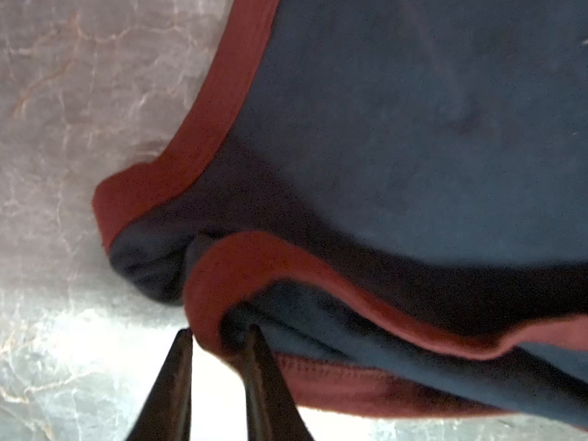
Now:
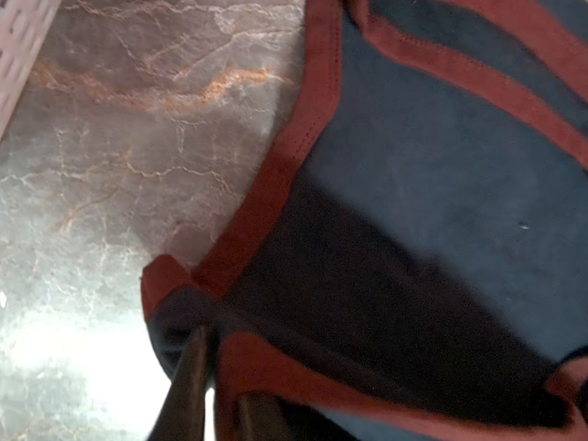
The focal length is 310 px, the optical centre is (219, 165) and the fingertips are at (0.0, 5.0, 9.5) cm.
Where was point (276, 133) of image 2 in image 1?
out of view
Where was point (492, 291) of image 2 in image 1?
[553, 127]
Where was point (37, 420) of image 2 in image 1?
[19, 330]
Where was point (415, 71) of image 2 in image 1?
out of view
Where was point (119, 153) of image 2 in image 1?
[68, 20]
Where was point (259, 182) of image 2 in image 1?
[232, 29]
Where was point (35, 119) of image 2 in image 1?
out of view
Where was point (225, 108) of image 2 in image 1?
out of view
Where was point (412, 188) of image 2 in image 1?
[426, 10]
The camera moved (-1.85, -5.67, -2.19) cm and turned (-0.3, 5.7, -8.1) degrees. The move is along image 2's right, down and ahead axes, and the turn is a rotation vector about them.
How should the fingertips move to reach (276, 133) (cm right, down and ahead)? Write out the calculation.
In image 1: out of view, so can't triangulate
Estimated depth ≈ 14.4 cm
Right of the camera = (x - centre x) * depth / focal length = (276 - 219) * 14.4 / 310 = 2.6 cm
Down from the camera = (y - centre y) * depth / focal length = (133 - 165) * 14.4 / 310 = -1.5 cm
Offset = (right, down, depth) - fingertips = (2.6, -1.5, 14.4) - (0.0, 5.0, 9.5) = (2.6, -6.5, 4.9) cm
Between the fingers? no
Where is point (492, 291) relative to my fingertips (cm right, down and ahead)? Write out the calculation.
In image 1: (553, 127)
Lens distortion: small, but non-square pixels can throw off triangulation
Estimated depth ≈ 15.6 cm
Right of the camera ≈ 13.8 cm
Down from the camera ≈ 5.9 cm
Offset = (right, down, depth) - fingertips = (13.8, 5.9, 15.6) - (0.0, 5.0, 9.5) = (13.8, 0.9, 6.1) cm
Between the fingers? no
